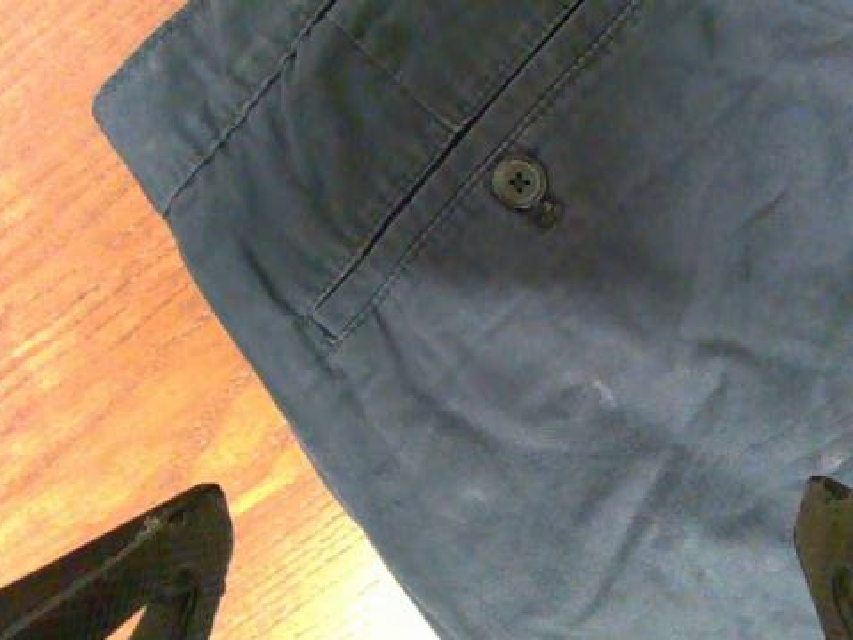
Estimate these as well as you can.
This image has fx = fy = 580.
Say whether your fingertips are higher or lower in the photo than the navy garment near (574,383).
lower
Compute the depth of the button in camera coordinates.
6.5 in
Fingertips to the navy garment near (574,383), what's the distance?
3.0 in
